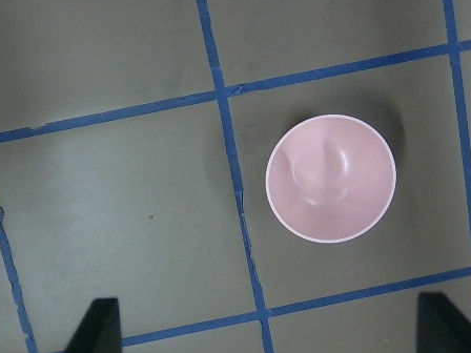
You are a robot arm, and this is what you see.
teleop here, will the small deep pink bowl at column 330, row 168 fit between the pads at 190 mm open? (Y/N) Y
